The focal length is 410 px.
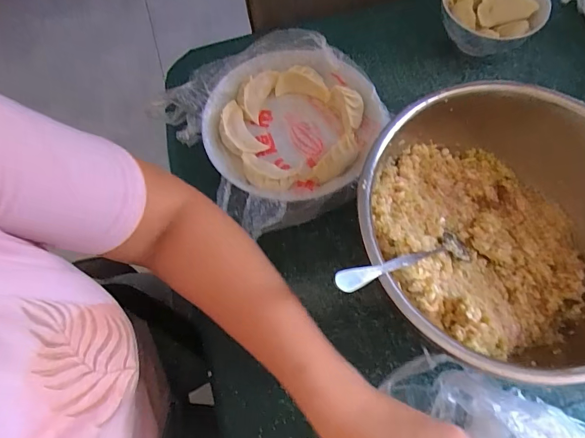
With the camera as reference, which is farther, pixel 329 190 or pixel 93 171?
pixel 329 190

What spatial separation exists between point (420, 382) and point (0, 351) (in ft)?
0.936

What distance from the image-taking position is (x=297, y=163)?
0.448 metres

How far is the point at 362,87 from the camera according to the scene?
465 mm

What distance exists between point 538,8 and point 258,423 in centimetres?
55.4

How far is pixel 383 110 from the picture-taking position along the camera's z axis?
17.54 inches

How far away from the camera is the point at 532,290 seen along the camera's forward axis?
1.221ft

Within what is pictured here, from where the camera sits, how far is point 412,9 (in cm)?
52.1

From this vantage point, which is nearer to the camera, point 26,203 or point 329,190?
point 26,203

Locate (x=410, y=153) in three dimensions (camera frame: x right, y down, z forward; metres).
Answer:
(0.118, -0.065, 0.397)

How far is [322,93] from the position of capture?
48.0 centimetres

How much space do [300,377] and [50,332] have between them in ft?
0.499

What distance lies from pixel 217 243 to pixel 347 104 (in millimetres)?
243

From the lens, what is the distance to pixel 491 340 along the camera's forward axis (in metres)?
0.312

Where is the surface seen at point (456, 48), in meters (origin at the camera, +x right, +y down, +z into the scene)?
(0.206, -0.214, 0.497)

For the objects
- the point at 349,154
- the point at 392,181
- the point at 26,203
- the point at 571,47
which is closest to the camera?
the point at 26,203

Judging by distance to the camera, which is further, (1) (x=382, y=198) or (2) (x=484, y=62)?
(2) (x=484, y=62)

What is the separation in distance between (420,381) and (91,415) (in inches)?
9.45

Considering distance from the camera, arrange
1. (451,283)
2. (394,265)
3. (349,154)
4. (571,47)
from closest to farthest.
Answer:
(394,265) < (451,283) < (349,154) < (571,47)

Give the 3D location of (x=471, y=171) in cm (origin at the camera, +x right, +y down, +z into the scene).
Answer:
(19.3, -5.1, 42.8)

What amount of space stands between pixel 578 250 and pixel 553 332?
0.091 metres

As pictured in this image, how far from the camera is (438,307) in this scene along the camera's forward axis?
0.327m

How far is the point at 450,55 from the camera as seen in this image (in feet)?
1.669
